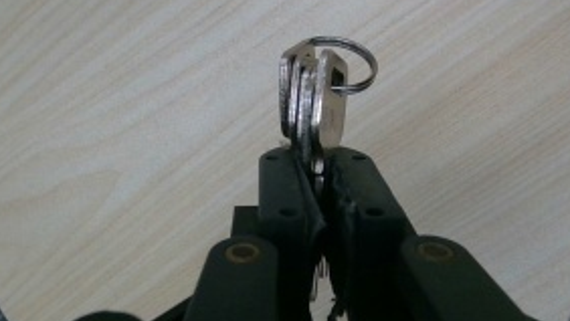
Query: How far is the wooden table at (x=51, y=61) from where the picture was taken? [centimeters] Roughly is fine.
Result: 19cm
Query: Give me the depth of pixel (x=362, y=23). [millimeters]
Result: 182mm
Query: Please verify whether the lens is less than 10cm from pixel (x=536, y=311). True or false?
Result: False
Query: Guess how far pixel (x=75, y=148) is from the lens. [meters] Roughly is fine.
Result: 0.19m
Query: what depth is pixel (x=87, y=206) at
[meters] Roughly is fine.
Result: 0.20m
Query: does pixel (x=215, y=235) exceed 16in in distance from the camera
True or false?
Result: False
